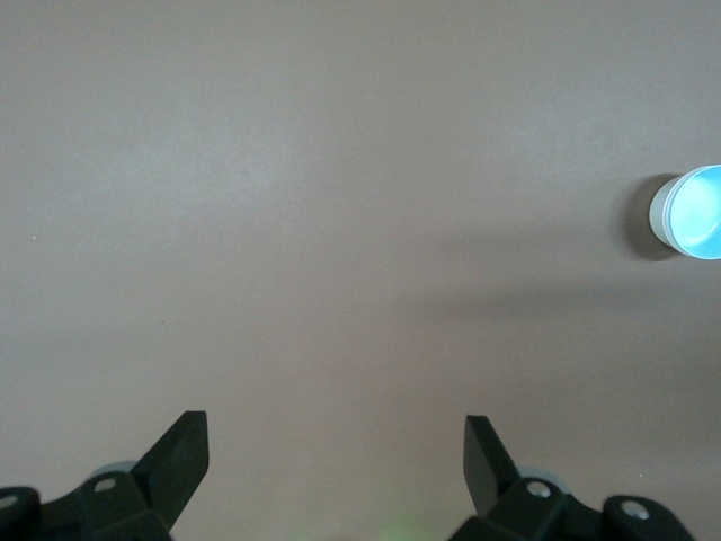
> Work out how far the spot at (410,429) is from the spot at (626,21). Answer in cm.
My estimate is 62.9 centimetres.
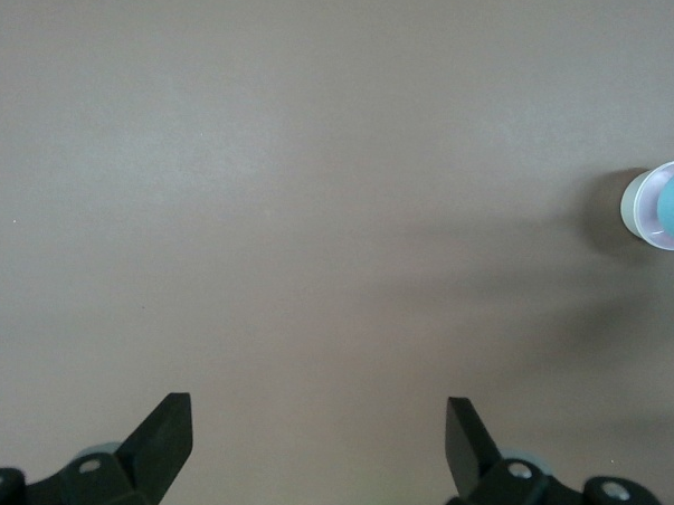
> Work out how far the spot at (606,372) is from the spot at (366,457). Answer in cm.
My estimate is 38.7 centimetres.
